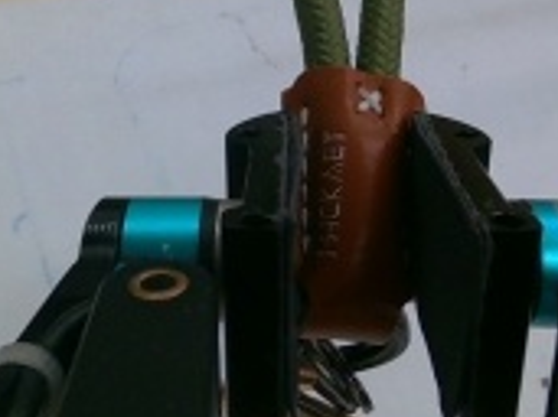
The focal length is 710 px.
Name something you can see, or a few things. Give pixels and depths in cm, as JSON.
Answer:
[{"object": "keychain", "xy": [347, 206], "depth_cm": 10.5}]

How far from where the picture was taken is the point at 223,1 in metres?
0.356

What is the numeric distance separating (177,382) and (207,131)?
262mm

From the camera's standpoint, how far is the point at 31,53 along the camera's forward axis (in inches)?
12.39

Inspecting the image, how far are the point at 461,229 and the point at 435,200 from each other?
11 mm

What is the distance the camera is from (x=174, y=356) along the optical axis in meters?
0.062

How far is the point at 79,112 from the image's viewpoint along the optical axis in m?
0.306

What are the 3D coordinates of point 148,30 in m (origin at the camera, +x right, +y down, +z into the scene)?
(-0.063, -0.086, 0.337)

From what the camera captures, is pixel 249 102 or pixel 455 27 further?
pixel 455 27

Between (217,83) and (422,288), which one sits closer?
(422,288)

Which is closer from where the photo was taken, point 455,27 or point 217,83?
point 217,83

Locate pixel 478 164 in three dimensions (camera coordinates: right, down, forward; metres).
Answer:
(0.026, -0.006, 0.092)

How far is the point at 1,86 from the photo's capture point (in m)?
0.304

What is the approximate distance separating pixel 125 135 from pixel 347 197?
0.712 feet

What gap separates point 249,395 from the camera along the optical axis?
85 millimetres

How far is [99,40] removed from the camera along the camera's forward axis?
1.074ft

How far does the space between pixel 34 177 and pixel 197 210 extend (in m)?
0.221

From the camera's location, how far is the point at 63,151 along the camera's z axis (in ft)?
0.969
